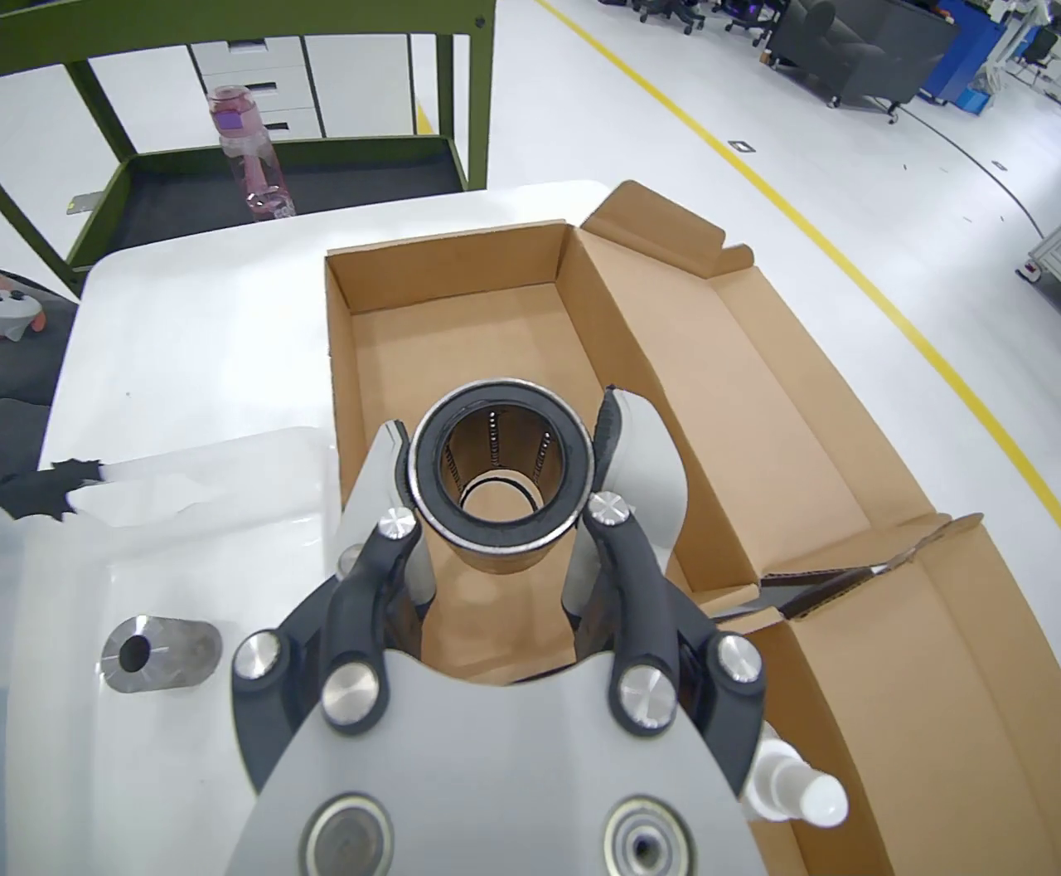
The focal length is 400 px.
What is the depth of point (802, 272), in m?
1.434
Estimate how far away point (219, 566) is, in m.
0.264
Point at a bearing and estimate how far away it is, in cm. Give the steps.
Position in the image: (499, 531)
Endpoints: (436, 532), (565, 403)
Span in pixels = √((565 − 436)² + (532 − 403)²) = 182 px
True span ≈ 5.0 cm
Distance = focal length × true span ÷ span in pixels = 400 × 5.0 ÷ 182 = 11.0 cm
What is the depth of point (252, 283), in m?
0.388
